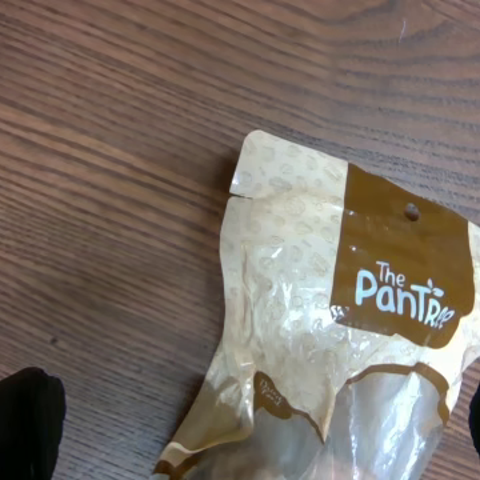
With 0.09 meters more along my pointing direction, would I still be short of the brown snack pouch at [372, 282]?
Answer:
No.
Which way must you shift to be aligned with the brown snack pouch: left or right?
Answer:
Right.
